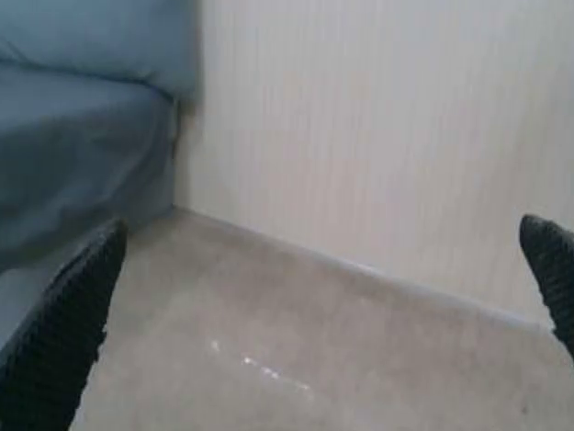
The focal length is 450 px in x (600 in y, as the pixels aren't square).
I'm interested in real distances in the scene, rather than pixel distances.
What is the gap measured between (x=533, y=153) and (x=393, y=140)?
0.980 feet

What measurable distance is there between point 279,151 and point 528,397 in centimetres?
70.9

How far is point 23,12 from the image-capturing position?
116.5cm

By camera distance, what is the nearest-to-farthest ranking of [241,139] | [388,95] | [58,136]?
[58,136] < [388,95] < [241,139]

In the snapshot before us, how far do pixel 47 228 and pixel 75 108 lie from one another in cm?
19.8

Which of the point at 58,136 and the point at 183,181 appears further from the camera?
the point at 183,181

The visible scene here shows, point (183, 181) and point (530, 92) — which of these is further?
point (183, 181)

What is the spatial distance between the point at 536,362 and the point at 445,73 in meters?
0.503

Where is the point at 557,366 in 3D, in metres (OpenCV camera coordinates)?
(0.575, 0.239, 0.947)

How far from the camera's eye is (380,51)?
104.2cm

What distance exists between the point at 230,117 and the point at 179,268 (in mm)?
351

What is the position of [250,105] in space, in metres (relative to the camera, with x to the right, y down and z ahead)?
(-0.097, -0.220, 1.201)

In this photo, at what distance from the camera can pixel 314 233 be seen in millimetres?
1218

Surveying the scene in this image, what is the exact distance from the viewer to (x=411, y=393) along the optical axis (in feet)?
2.686

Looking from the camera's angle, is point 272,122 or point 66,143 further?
point 272,122

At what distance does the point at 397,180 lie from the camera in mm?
1099

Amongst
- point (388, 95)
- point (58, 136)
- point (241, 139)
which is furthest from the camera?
point (241, 139)

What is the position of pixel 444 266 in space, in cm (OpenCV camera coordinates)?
(38.7, 9.3, 110.5)

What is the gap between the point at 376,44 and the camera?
3.422 ft

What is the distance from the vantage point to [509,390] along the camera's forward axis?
0.864 m

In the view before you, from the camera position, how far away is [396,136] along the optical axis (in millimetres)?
1074

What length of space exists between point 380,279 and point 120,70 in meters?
0.775

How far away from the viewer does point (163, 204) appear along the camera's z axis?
1306mm
